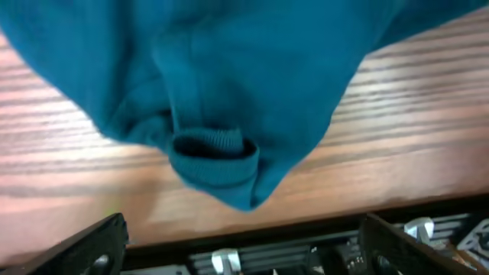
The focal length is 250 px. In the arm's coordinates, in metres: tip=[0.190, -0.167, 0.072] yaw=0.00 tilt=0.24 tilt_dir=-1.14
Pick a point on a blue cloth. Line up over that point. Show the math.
Blue cloth: pixel (208, 79)
Going straight down, the gripper lands at: (234, 140)
Error right in the picture ≈ -0.012 m
Error up in the picture ≈ 0.026 m
Picture right, in the arm's axes = (cos(yaw), sin(yaw)) = (cos(0.00), sin(0.00)) = (1.000, 0.000)
Picture up, in the arm's axes = (-sin(yaw), cos(yaw)) = (0.000, 1.000)
Move = error right · picture right + error up · picture up = -0.012 · (1.000, 0.000) + 0.026 · (0.000, 1.000) = (-0.012, 0.026) m
Goal = tip + move = (0.190, -0.167) + (-0.012, 0.026) = (0.178, -0.141) m
Length of the move = √((-0.012)² + 0.026²) = 0.029 m
Lined up to begin with (within 0.02 m)? 0.029 ≥ 0.02, so no
